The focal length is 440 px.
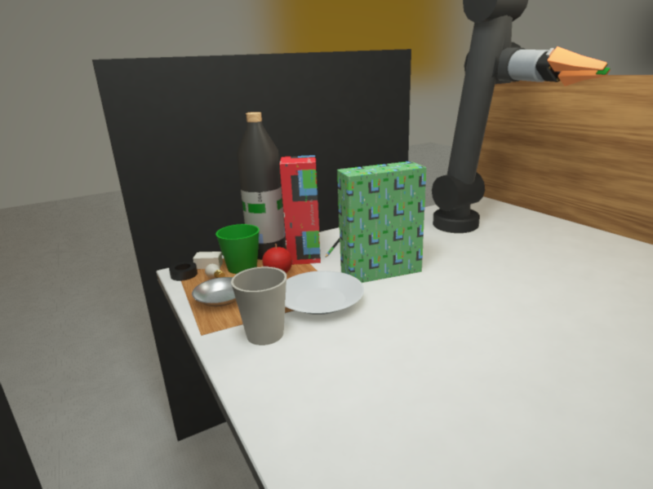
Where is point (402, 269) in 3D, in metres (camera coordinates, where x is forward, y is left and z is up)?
(0.883, -0.150, -0.049)

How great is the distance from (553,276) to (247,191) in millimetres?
634

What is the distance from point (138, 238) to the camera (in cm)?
127.3

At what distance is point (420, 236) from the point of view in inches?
34.23

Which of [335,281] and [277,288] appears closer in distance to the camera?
[277,288]

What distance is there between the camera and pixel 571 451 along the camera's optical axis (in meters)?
0.480

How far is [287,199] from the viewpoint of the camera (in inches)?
35.54

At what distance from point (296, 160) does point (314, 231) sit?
5.92 inches

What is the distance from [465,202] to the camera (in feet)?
3.521

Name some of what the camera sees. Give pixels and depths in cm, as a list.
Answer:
- box [300,209]: 91.2 cm
- cup [261,304]: 65.0 cm
- block [208,259]: 94.8 cm

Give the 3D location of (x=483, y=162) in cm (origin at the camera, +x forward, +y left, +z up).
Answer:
(133.5, -47.2, 24.6)

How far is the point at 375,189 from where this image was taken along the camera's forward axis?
804 millimetres

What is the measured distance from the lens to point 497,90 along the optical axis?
1.237 metres

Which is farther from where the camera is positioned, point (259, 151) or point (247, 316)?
point (259, 151)

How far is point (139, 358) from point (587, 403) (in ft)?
6.252

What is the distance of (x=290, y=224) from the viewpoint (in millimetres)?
923

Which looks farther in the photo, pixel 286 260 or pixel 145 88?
pixel 145 88

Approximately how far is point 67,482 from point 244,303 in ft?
4.058
